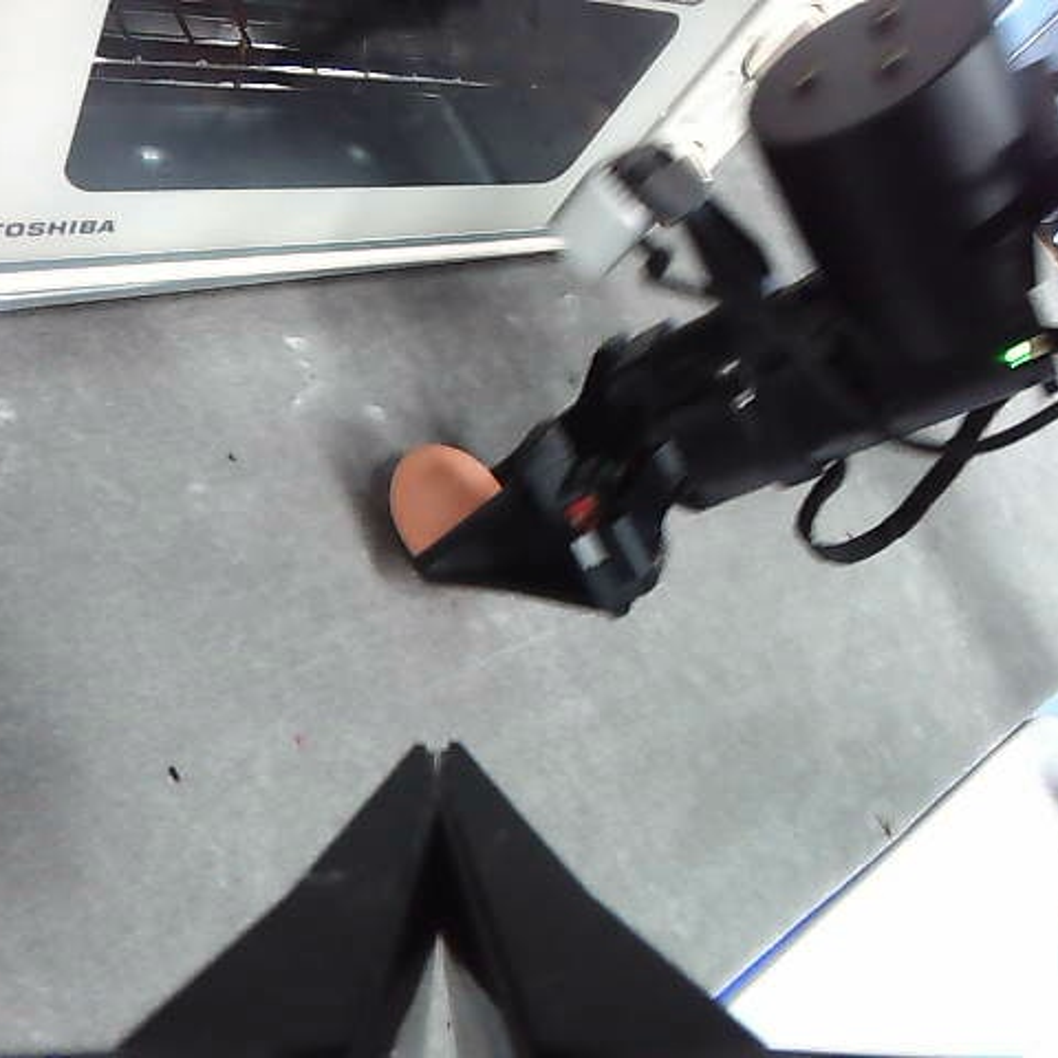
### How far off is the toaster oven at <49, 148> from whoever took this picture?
about 28 centimetres

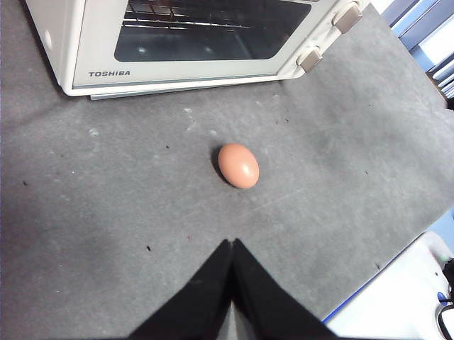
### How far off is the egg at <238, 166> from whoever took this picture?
about 37 centimetres

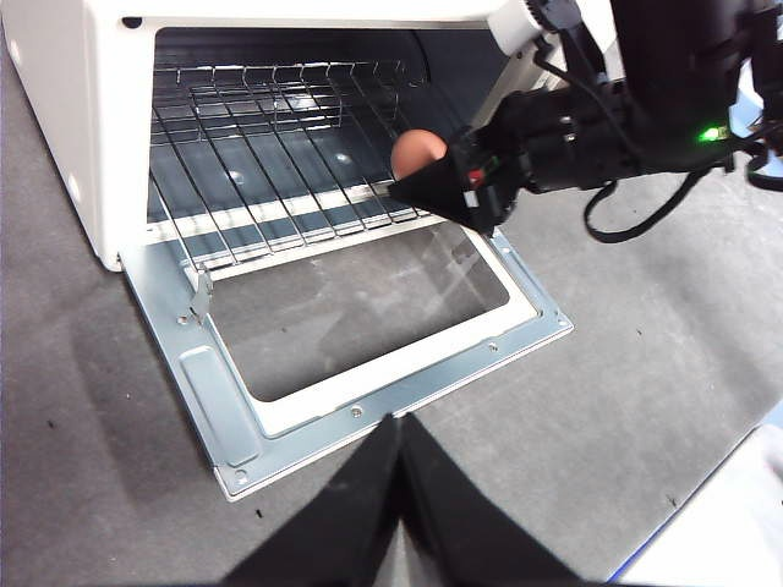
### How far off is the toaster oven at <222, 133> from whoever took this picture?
about 45 centimetres

